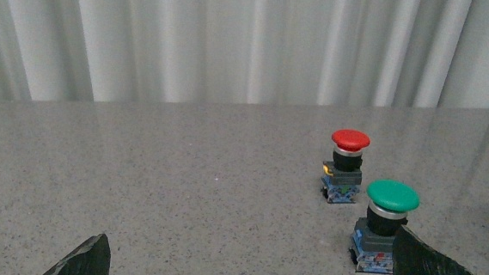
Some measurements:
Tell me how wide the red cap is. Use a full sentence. The physical width of the red cap comes out to 3.7 centimetres.
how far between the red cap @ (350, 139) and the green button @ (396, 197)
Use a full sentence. The distance from the red cap @ (350, 139) to the green button @ (396, 197) is 10.4 centimetres.
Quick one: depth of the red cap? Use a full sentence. The red cap lies at roughly 35.3 centimetres from the camera.
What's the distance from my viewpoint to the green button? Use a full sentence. The camera's distance to the green button comes out to 26.3 centimetres.
